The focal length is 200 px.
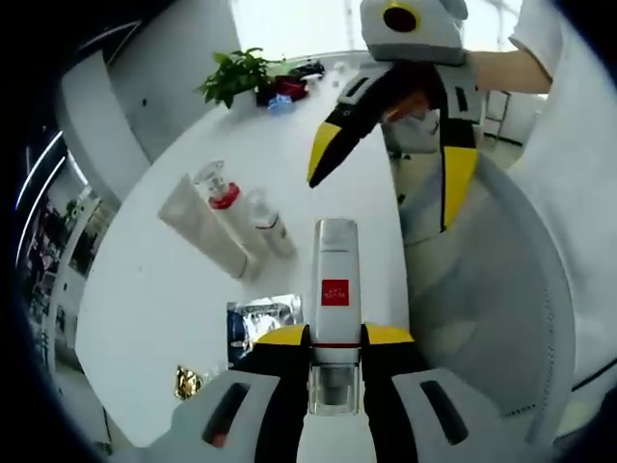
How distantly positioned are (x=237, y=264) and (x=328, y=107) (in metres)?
0.70

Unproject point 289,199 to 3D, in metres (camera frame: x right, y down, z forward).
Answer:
(-0.076, -0.076, 0.393)

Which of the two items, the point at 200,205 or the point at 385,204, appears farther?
the point at 385,204

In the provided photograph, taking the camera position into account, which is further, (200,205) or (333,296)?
(200,205)

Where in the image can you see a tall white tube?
(200, 225)

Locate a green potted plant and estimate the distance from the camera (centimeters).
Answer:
(231, 77), 62.8 centimeters

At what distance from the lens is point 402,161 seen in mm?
1381

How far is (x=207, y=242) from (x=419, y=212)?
1.002 ft

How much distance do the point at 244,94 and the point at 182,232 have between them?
2.875ft

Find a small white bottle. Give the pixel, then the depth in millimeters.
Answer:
(266, 219), 241 millimeters

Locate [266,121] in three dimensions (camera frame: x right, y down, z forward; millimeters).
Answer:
(-247, -465, 691)

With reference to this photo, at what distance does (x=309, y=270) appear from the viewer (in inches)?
11.80

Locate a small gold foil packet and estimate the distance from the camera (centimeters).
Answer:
(188, 383), 20.3 centimeters

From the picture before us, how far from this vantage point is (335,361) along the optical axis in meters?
0.09

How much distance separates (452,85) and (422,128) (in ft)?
4.40

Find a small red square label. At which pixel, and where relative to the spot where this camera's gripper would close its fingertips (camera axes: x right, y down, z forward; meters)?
[335, 285], offset (0.006, -0.024, -0.010)

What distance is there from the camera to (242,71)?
0.63 meters

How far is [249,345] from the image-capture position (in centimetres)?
23.9

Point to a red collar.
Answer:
[222, 202]

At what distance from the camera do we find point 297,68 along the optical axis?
1.07 meters

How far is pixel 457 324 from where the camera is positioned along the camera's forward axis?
7.55 inches

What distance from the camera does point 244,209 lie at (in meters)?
0.25

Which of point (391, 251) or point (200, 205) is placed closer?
point (200, 205)
